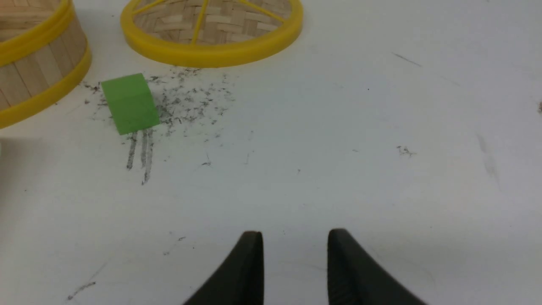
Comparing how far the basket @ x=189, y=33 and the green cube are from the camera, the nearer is the green cube.
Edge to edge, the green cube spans 3.6 centimetres.
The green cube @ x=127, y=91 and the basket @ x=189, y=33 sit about 13.5 centimetres from each other.
